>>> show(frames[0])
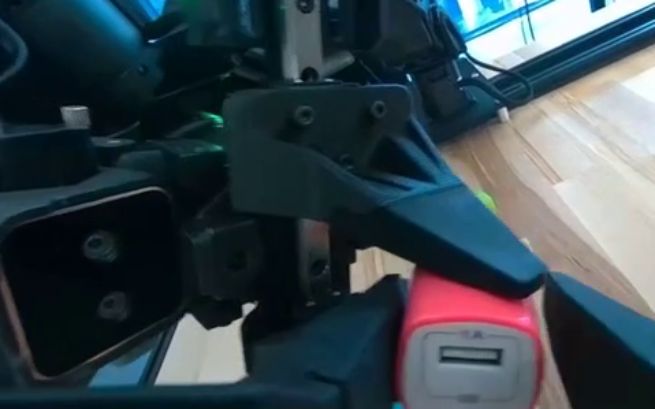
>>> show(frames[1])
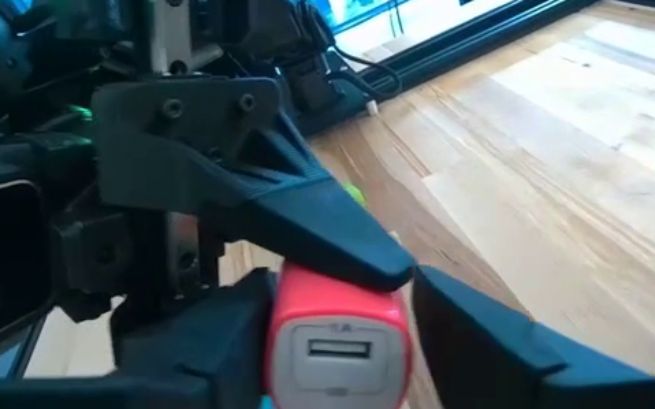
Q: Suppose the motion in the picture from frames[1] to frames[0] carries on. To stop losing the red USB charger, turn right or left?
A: right
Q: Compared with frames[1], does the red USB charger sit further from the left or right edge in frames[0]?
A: left
